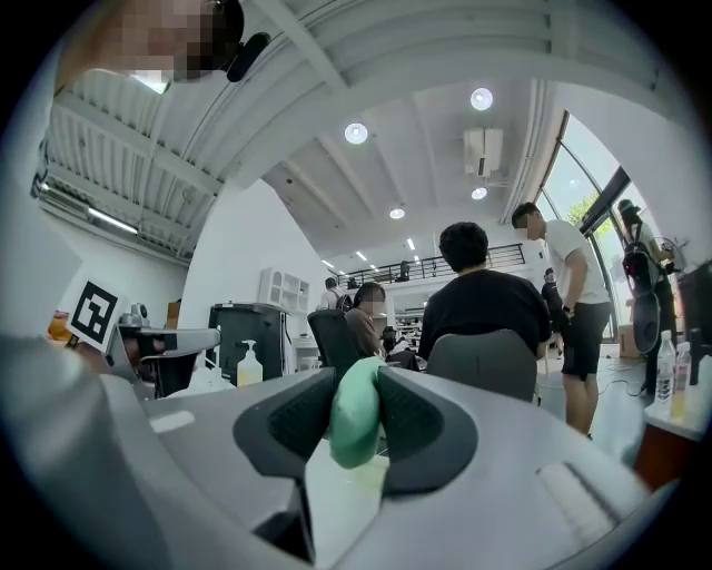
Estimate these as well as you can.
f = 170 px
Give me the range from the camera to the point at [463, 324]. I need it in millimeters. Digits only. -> 511
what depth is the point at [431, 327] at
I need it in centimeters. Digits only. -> 63.4
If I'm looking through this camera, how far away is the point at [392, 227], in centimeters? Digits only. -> 624.5
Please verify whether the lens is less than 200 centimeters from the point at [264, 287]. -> nope
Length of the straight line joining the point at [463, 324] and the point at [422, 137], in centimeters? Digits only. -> 511.6
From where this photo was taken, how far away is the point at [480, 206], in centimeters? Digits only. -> 467.0
